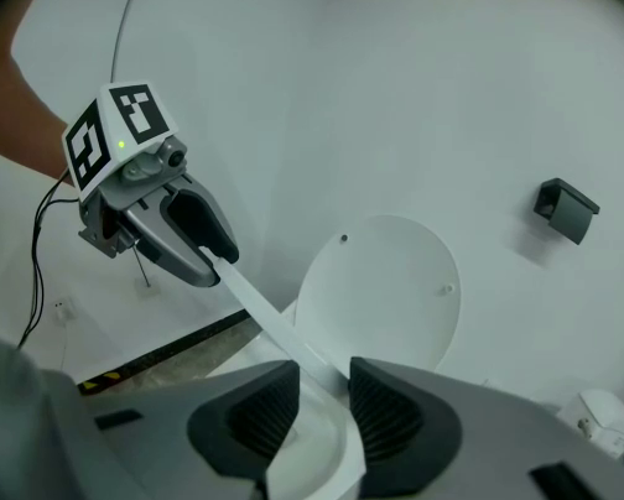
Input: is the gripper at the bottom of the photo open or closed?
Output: partly open
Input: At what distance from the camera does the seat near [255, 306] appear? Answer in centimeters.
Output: around 13.7 centimeters
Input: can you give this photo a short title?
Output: two grippers over a toilet
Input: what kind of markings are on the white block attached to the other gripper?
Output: it has black and white square marker patterns on its faces.
